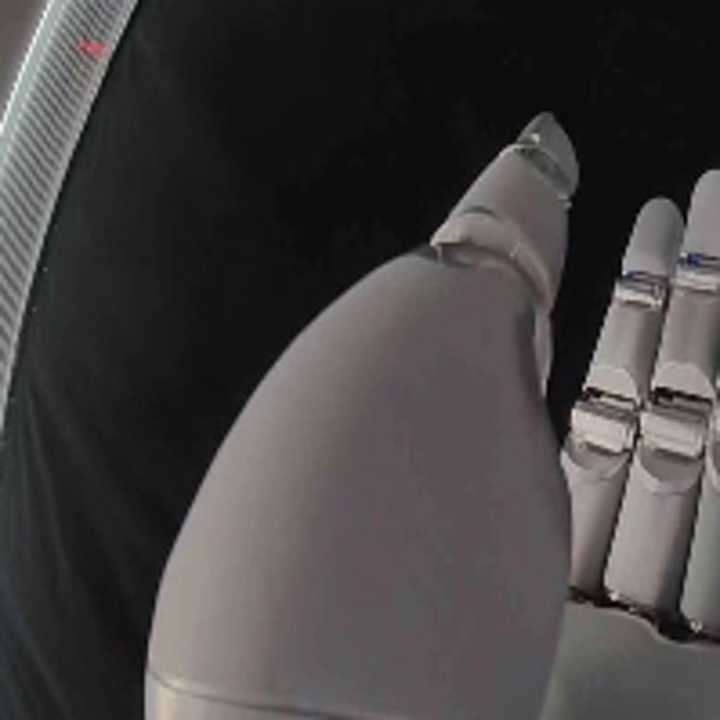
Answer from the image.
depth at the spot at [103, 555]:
82.1 cm
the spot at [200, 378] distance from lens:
74.7 cm
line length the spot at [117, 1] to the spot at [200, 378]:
85.3 cm
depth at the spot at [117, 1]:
104.5 cm
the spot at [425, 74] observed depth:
62.4 cm
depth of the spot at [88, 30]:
103.5 cm
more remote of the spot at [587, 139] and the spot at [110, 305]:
the spot at [110, 305]
